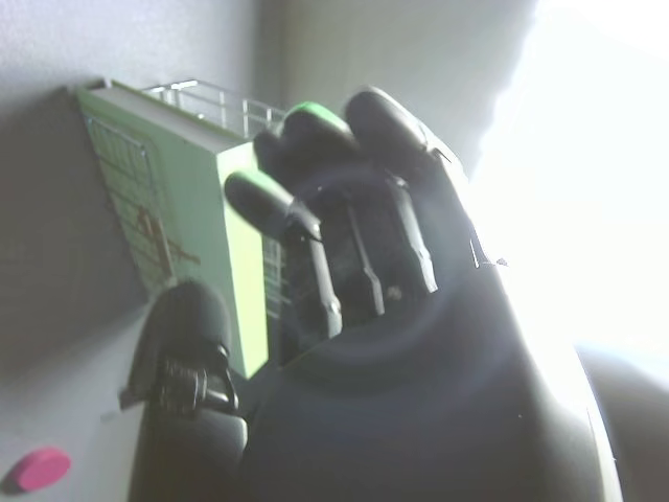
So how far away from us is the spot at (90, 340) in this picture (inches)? Close to 14.0 in.
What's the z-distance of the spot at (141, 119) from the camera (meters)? 0.216 m or so.
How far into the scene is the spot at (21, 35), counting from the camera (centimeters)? Close to 20.7 cm.
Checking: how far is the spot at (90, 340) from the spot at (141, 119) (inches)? 10.4 in
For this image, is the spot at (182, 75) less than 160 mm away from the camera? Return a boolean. False
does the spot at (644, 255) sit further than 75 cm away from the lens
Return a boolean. False
